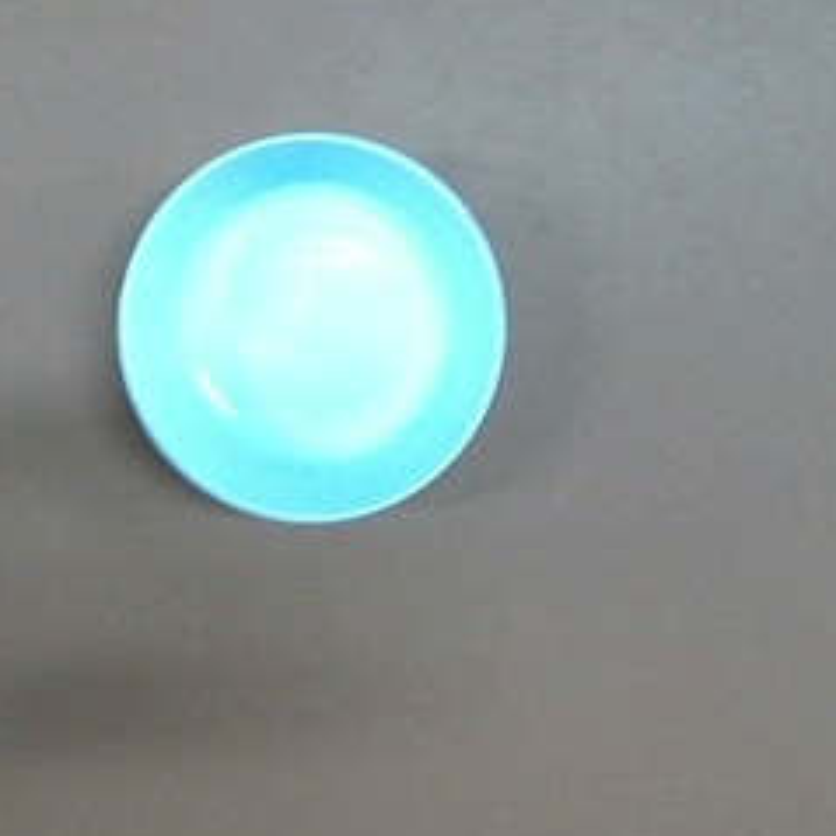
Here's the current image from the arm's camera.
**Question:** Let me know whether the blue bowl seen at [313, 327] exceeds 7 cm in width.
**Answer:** yes

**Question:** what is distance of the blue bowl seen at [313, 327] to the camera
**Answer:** 45.1 cm

